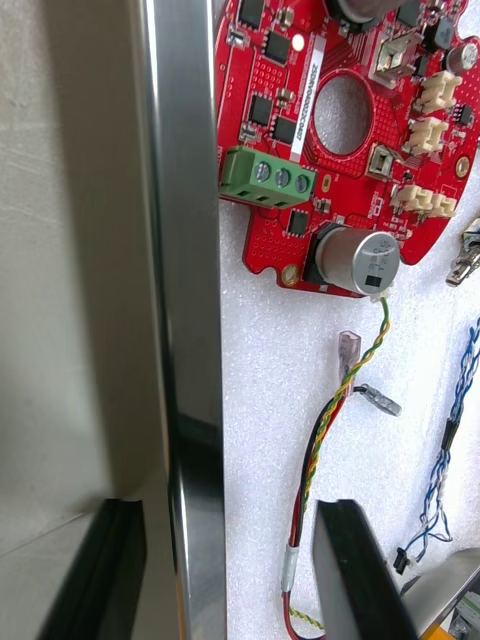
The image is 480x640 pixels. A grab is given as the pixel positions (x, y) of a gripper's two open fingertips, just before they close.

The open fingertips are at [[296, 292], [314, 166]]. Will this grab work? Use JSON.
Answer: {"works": false, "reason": "slips"}

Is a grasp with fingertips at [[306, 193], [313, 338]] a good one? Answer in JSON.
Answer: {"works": false, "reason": "slips"}

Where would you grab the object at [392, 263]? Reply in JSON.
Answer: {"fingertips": [[325, 315], [358, 194]]}

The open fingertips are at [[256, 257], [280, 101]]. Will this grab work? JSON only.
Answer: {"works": true}

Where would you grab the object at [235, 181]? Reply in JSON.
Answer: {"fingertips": [[245, 241], [274, 118]]}

